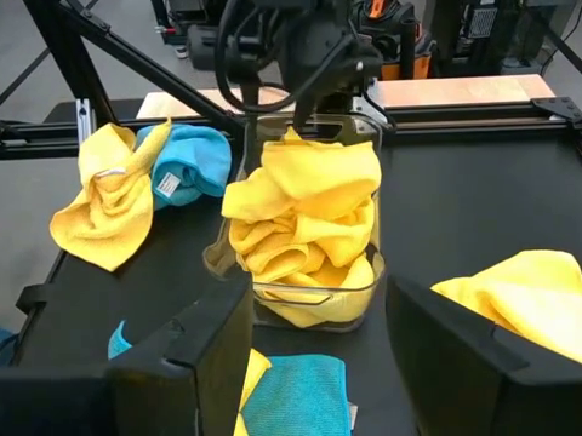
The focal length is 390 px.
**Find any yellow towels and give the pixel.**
(302,230)

